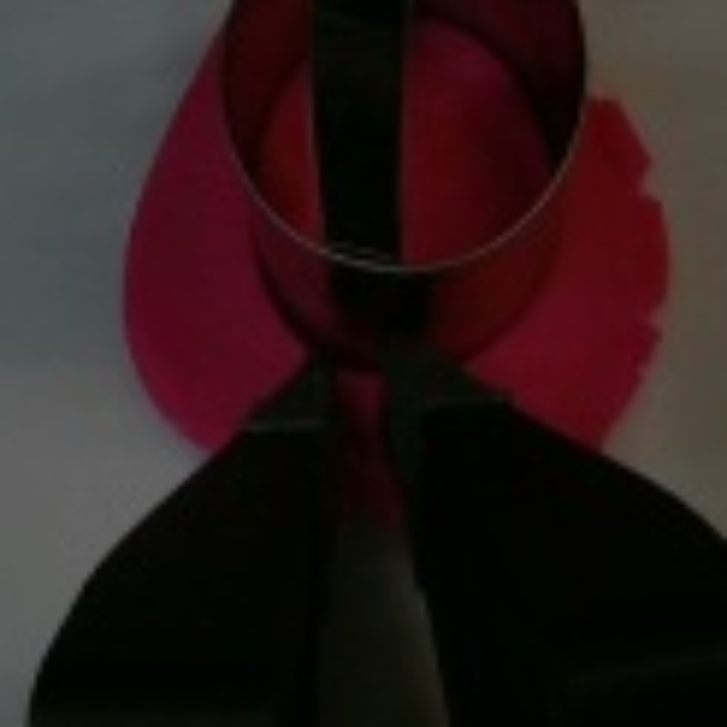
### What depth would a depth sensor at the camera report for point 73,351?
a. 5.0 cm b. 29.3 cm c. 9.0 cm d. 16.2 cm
d

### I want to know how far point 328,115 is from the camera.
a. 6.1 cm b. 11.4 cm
b

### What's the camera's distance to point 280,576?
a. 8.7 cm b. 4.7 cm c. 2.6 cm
a

